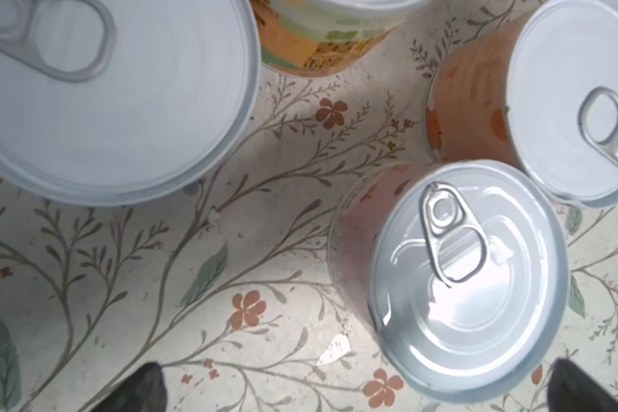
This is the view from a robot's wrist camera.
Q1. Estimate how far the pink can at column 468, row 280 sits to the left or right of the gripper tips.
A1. 0.039 metres right.

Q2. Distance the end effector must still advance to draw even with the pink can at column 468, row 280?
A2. About 0.037 metres.

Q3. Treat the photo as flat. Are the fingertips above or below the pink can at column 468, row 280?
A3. Below.

